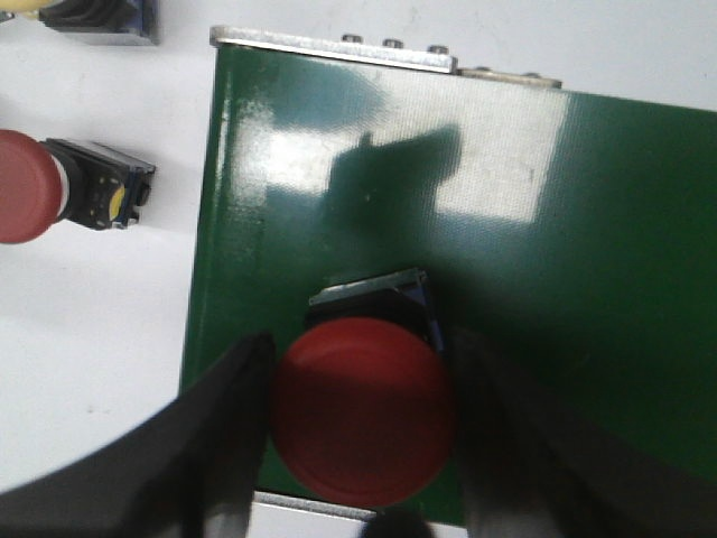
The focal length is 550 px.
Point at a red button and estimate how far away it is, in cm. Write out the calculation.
Pixel: (364, 406)
Opposite edges: (363, 318), (363, 506)
Apparent size = 506 − 318 = 188 px
Actual size ≈ 3.8 cm
Depth = focal length × actual size / apparent size = 550 × 3.8 / 188 = 11.1 cm
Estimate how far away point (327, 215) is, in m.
0.18
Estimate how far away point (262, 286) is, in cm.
18.8
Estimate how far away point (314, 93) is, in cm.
17.8
